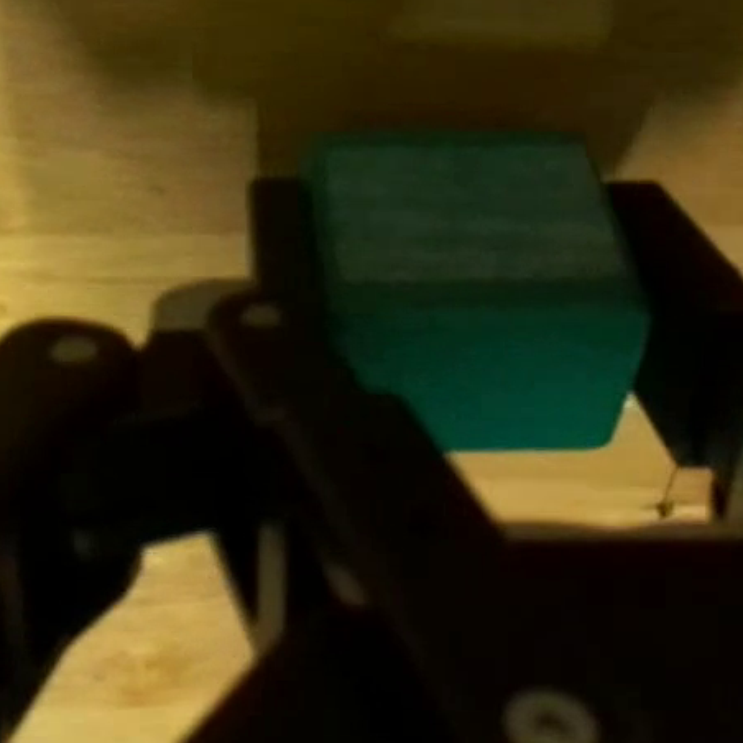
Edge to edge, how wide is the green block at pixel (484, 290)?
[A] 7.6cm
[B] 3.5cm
[B] 3.5cm
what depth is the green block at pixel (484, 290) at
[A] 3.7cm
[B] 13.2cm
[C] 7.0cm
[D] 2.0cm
[B] 13.2cm
